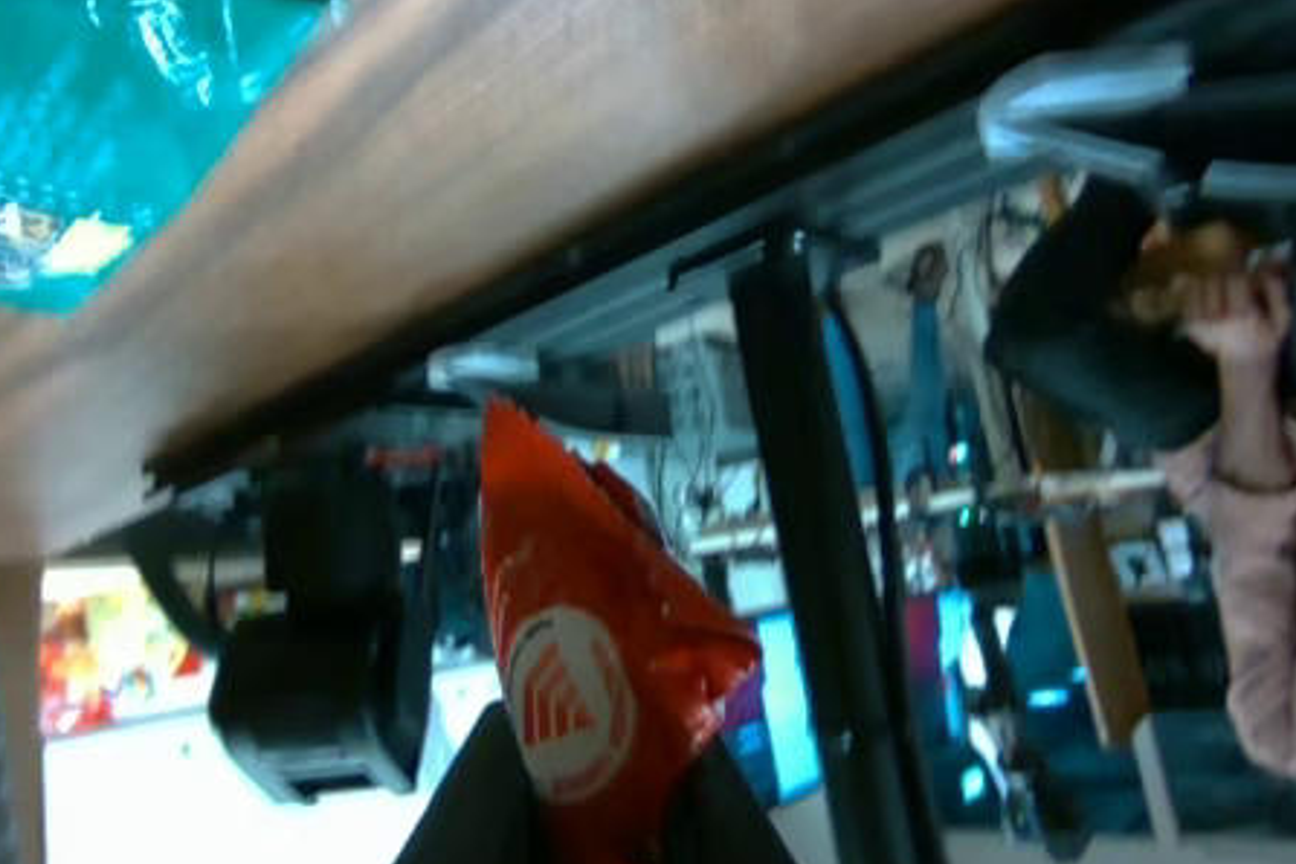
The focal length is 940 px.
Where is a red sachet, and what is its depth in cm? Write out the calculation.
Pixel: (624, 650)
Opposite edges: (498, 647), (710, 603)
Apparent size = √((710 − 498)² + (647 − 603)²) = 217 px
True size ≈ 1.9 cm
Depth = focal length × true size ÷ apparent size = 940 × 1.9 ÷ 217 = 8.2 cm
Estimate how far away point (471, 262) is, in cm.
30.2
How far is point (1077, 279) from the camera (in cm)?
112.2
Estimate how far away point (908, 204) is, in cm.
25.8
